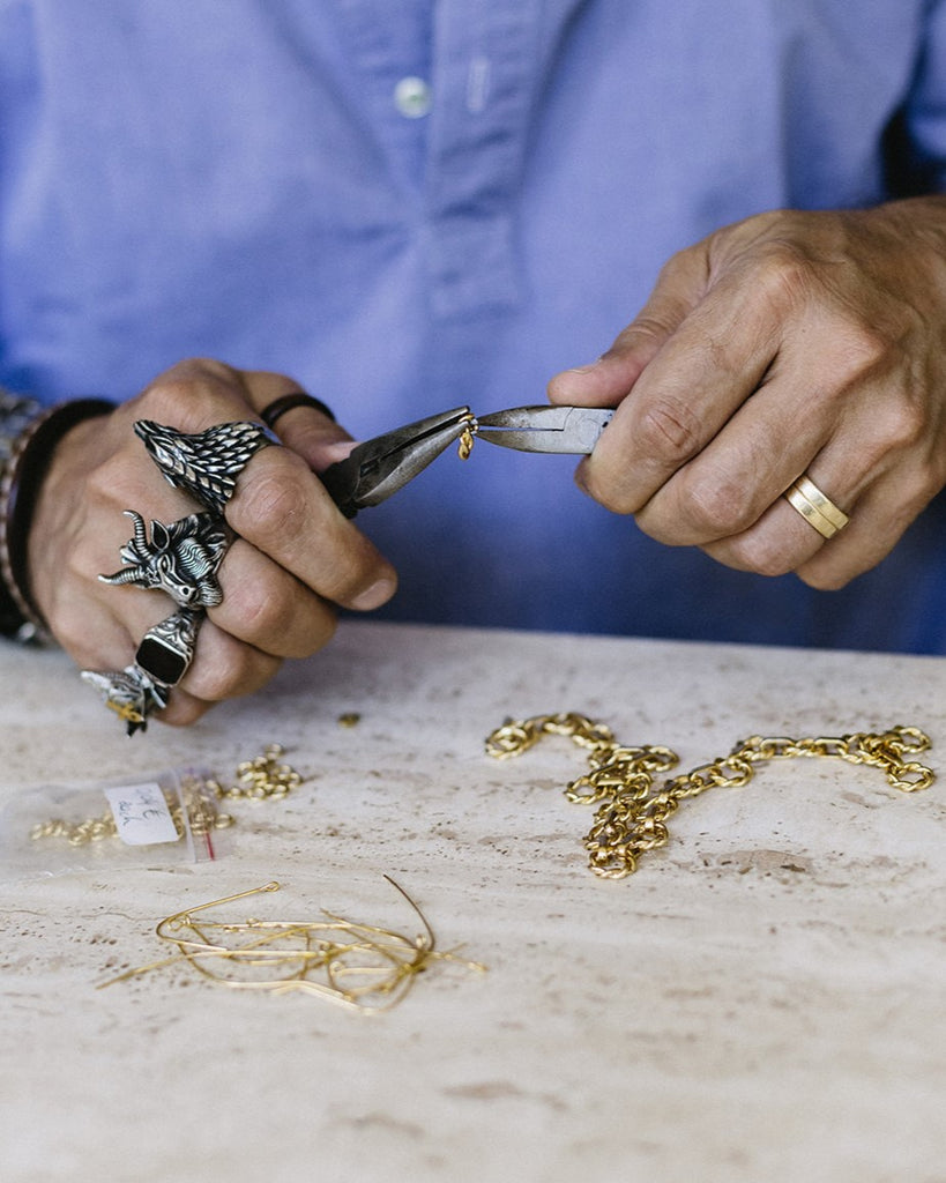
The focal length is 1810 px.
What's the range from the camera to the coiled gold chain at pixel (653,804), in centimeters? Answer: Around 48.1 centimeters
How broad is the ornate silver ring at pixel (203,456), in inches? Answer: Around 0.8 inches
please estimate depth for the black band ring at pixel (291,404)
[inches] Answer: Around 21.6 inches
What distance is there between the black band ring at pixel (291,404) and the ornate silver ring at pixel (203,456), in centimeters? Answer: Around 6.2 centimeters
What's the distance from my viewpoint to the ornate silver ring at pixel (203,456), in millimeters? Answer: Around 492 millimeters
